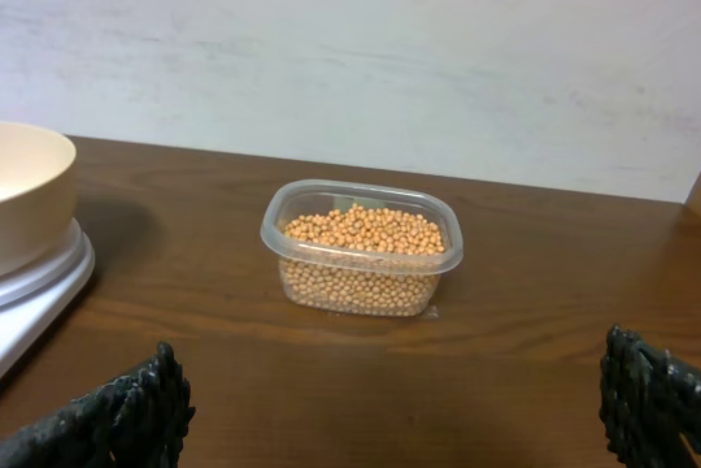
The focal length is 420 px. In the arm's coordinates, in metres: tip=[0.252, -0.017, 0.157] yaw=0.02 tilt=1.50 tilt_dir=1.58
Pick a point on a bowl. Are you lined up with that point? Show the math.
Bowl: at (21, 154)
Going straight down, the gripper lands: below the image
Gap right in the image ≈ -0.285 m
Gap up in the image ≈ 0.253 m
Image right, in the arm's axes = (cos(yaw), sin(yaw)) = (cos(0.02), sin(0.02)) = (1.000, 0.020)
Image up, in the arm's axes = (-sin(yaw), cos(yaw)) = (-0.020, 1.000)
Move = gap right * image right + gap up * image up = -0.285 * (1.000, 0.020) + 0.253 * (-0.020, 1.000) = (-0.290, 0.247) m
New position = tip + move = (0.252, -0.017) + (-0.290, 0.247) = (-0.038, 0.230) m
Length of the move = sqrt((-0.290)^2 + 0.247^2) = 0.381 m
Lined up (within 0.02 m)? 0.381 >= 0.02, so no
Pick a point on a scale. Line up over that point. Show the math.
Scale: at (18, 300)
Going straight down, the gripper lands: below the image
Gap right in the image ≈ -0.231 m
Gap up in the image ≈ 0.156 m
Image right, in the arm's axes = (cos(yaw), sin(yaw)) = (cos(0.02), sin(0.02)) = (1.000, 0.020)
Image up, in the arm's axes = (-sin(yaw), cos(yaw)) = (-0.020, 1.000)
Move = gap right * image right + gap up * image up = -0.231 * (1.000, 0.020) + 0.156 * (-0.020, 1.000) = (-0.234, 0.151) m
New position = tip + move = (0.252, -0.017) + (-0.234, 0.151) = (0.018, 0.134) m
Length of the move = sqrt((-0.234)^2 + 0.151^2) = 0.278 m
Lined up already (within 0.02 m)? 0.278 >= 0.02, so no
